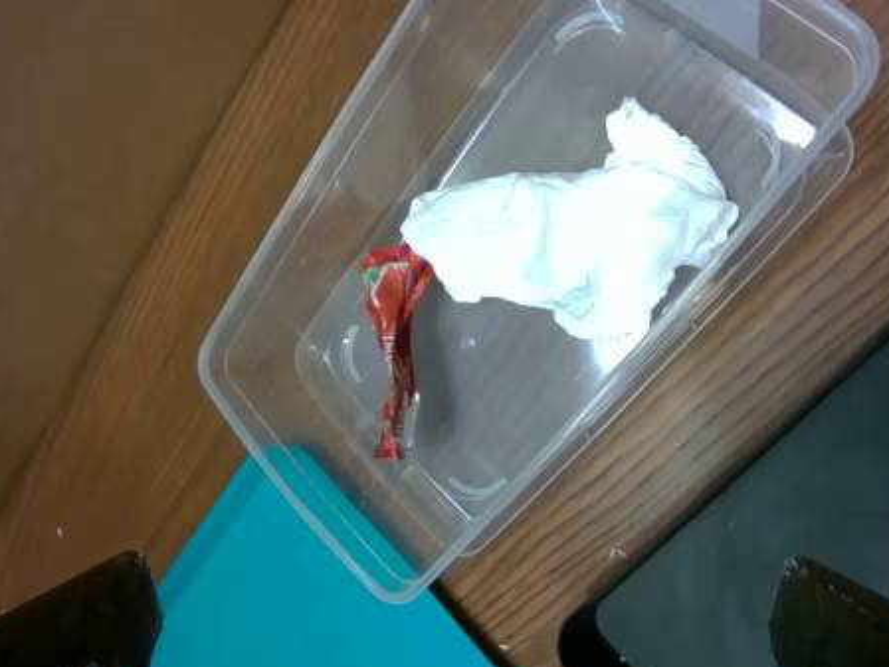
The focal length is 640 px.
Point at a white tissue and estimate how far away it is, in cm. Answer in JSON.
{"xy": [571, 244], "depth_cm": 33.8}
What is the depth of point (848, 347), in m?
0.317
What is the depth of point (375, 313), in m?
0.392
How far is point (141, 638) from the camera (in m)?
0.091
